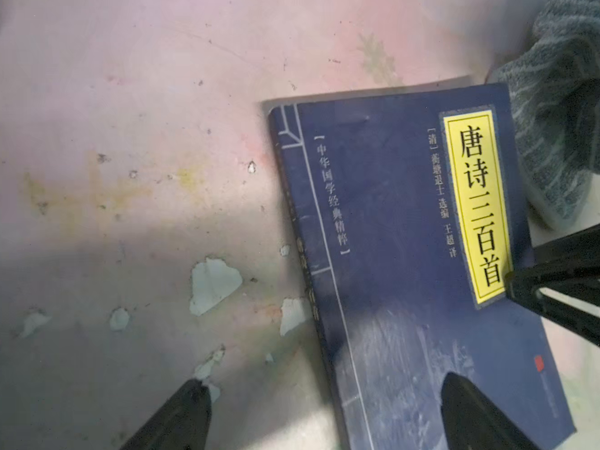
Left of the end effector or right of it, where's the grey striped cloth at (581, 106)?

right

Forward distance along the approach axis, fingertips to the grey striped cloth at (581, 106), in centimetres? No need to be exact. Just the number.

13

Robot, how far up or down in your own frame do you need to shift to line up with the grey striped cloth at (581, 106), in centimetres? No need to be exact. Just the number. Positive means down.

-6

